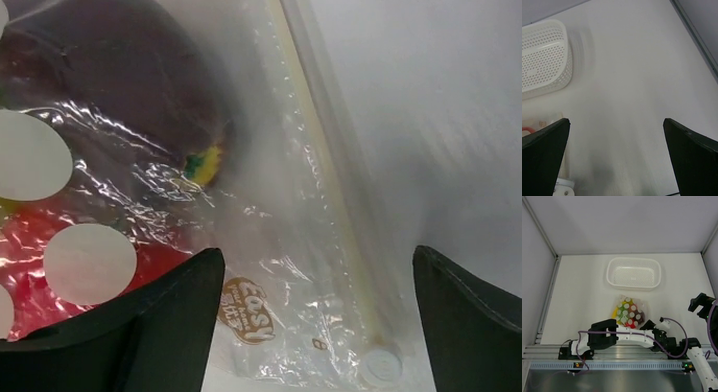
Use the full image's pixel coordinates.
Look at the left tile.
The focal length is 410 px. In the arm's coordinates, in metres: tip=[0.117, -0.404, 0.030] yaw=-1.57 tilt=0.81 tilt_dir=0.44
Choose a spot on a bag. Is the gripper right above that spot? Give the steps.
Bag: pixel (288, 309)
Going straight down, the gripper lands at: (333, 248)
Gap right in the picture: about -0.023 m
Gap up in the picture: about -0.031 m
Picture right, in the arm's axes = (cos(yaw), sin(yaw)) = (cos(-1.57), sin(-1.57)) = (0.001, -1.000)
Picture up, in the arm's axes = (-sin(yaw), cos(yaw)) = (1.000, 0.001)
Move = gap right * picture right + gap up * picture up = -0.023 * (0.001, -1.000) + (-0.031) * (1.000, 0.001) = (-0.031, 0.023) m
Goal = tip + move = (0.117, -0.404) + (-0.031, 0.023) = (0.086, -0.381) m
Length of the move = sqrt((-0.031)^2 + 0.023^2) = 0.039 m
Lined up (within 0.02 m)? 0.039 >= 0.02, so no
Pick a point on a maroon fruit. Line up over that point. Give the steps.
Maroon fruit: pixel (111, 59)
Going straight down, the gripper lands at: (333, 248)
Gap right in the picture: about -0.049 m
Gap up in the picture: about 0.067 m
Picture right, in the arm's axes = (cos(yaw), sin(yaw)) = (cos(-1.57), sin(-1.57)) = (0.001, -1.000)
Picture up, in the arm's axes = (-sin(yaw), cos(yaw)) = (1.000, 0.001)
Move = gap right * picture right + gap up * picture up = -0.049 * (0.001, -1.000) + 0.067 * (1.000, 0.001) = (0.067, 0.049) m
Goal = tip + move = (0.117, -0.404) + (0.067, 0.049) = (0.184, -0.355) m
Length of the move = sqrt(0.067^2 + 0.049^2) = 0.083 m
Lined up to begin with (within 0.02 m)? 0.083 >= 0.02, so no
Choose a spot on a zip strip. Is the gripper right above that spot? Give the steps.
Zip strip: pixel (318, 164)
Going straight down, the gripper lands at: (333, 248)
Gap right in the picture: about -0.005 m
Gap up in the picture: about 0.033 m
Picture right, in the arm's axes = (cos(yaw), sin(yaw)) = (cos(-1.57), sin(-1.57)) = (0.001, -1.000)
Picture up, in the arm's axes = (-sin(yaw), cos(yaw)) = (1.000, 0.001)
Move = gap right * picture right + gap up * picture up = -0.005 * (0.001, -1.000) + 0.033 * (1.000, 0.001) = (0.033, 0.005) m
Goal = tip + move = (0.117, -0.404) + (0.033, 0.005) = (0.150, -0.399) m
Length of the move = sqrt(0.033^2 + 0.005^2) = 0.033 m
Lined up (within 0.02 m)? 0.033 >= 0.02, so no
